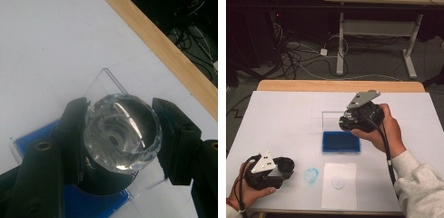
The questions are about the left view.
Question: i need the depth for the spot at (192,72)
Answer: approximately 444 mm

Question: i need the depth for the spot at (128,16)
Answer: approximately 481 mm

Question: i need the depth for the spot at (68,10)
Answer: approximately 406 mm

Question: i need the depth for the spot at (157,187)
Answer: approximately 270 mm

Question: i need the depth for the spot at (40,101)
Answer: approximately 286 mm

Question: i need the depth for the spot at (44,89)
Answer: approximately 298 mm

